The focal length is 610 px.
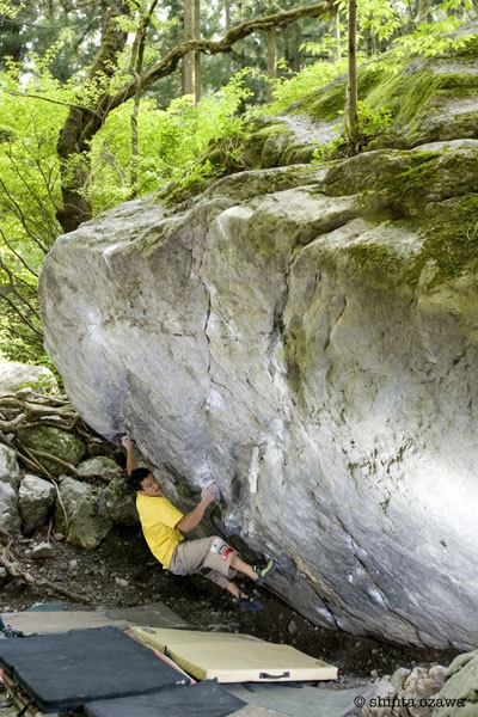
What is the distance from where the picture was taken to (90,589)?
7.89 m

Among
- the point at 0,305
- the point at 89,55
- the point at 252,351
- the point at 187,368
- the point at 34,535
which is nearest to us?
the point at 252,351

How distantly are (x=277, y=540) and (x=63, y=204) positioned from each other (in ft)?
28.3

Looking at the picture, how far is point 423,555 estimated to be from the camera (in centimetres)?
413

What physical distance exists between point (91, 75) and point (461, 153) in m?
9.00

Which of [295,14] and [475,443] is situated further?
[295,14]

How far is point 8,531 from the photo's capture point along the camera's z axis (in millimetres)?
8508

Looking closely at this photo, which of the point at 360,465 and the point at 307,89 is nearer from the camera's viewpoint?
the point at 360,465

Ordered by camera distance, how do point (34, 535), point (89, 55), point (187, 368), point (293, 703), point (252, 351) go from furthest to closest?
point (89, 55) → point (34, 535) → point (187, 368) → point (252, 351) → point (293, 703)

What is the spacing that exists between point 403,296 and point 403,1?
3.13 m

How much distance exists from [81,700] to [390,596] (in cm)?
241

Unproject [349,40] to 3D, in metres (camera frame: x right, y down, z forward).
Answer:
(1.00, -2.88, 5.54)

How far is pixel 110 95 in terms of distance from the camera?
1102 cm

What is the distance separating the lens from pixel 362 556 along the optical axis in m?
4.72

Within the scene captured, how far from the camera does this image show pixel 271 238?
4703 mm

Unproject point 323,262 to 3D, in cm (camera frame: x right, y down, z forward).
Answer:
(58, -66, 423)

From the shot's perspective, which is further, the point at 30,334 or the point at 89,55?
the point at 89,55

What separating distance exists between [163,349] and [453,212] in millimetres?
3175

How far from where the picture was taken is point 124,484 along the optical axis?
913cm

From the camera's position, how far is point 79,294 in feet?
22.4

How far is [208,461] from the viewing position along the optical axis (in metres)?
6.50

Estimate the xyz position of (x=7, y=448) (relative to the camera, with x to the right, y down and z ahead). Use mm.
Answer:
(-3451, 1346, 9148)

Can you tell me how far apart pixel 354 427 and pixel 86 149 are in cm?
962
